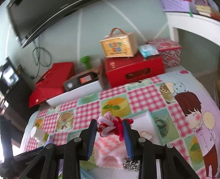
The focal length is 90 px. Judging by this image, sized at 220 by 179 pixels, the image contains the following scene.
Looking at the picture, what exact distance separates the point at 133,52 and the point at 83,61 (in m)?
0.363

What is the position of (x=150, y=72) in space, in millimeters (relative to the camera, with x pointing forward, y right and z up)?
(479, 221, 98)

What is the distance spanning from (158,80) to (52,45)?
0.771 metres

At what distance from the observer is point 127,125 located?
9.9 cm

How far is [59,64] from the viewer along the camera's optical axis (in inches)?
25.42

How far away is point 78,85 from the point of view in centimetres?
48.7

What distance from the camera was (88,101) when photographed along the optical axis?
0.424m

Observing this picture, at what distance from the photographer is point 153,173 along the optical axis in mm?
36

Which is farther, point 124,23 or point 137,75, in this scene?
point 124,23

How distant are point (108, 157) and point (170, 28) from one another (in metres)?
0.787

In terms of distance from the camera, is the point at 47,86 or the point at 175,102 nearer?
the point at 175,102

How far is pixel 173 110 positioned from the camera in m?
0.257

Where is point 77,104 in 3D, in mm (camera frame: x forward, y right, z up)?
(435, -160, -72)

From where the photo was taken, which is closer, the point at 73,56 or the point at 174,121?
the point at 174,121

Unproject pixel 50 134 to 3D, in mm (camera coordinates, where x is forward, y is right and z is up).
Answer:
(351, -291, -213)

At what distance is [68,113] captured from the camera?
414mm

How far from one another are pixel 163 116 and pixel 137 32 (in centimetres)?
59.4

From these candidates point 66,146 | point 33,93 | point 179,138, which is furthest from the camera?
point 33,93

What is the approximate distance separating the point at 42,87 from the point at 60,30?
43.3cm

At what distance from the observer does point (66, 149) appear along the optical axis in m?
0.057

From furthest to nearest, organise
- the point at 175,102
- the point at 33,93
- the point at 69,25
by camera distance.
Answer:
the point at 33,93, the point at 69,25, the point at 175,102

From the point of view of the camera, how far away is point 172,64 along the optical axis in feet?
1.719

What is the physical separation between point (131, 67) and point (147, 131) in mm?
334
